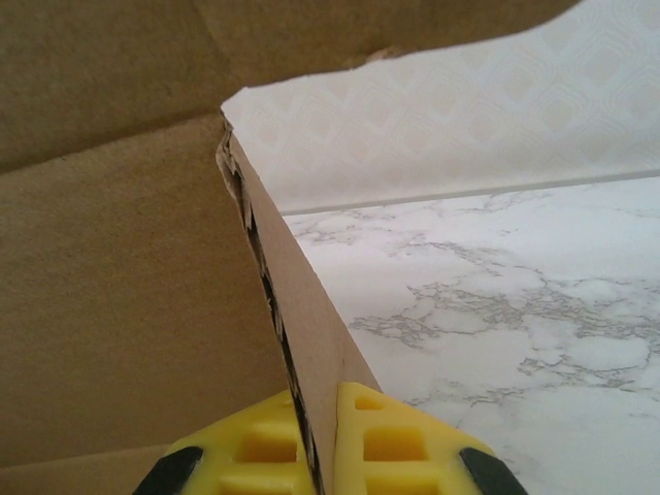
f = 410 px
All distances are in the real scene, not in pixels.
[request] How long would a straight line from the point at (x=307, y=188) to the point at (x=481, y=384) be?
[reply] 32.1cm
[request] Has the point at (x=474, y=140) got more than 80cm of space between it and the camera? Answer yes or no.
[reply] no
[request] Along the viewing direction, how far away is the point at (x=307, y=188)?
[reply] 48.9cm
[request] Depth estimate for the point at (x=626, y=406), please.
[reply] 19.7cm
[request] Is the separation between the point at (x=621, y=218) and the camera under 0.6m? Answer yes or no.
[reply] yes
